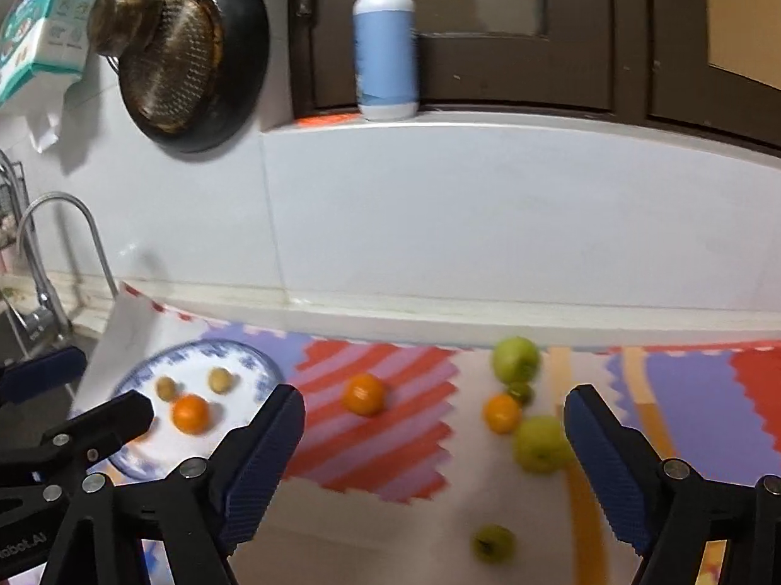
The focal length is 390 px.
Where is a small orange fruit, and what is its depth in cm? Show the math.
Position in the image: (364, 397)
Opposite edges: (345, 387), (385, 403)
Size in pixels = √((385 − 345)² + (403 − 387)²) = 43 px
Actual size ≈ 3.9 cm
Depth = focal length × actual size ÷ size in pixels = 390 × 3.9 ÷ 43 = 35.4 cm
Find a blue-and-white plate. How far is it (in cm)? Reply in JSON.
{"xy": [150, 459], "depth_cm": 26.5}
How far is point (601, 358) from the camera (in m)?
0.396
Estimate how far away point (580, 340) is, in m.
0.403
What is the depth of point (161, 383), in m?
0.335
